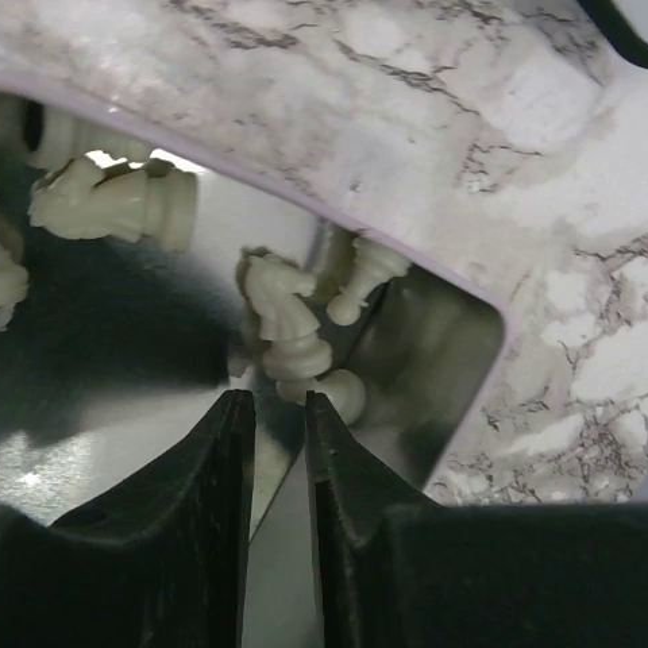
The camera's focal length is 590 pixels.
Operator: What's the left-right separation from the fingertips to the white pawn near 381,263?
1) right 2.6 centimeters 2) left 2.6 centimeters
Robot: 1)
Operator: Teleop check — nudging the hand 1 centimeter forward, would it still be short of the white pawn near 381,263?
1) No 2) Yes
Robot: 2)
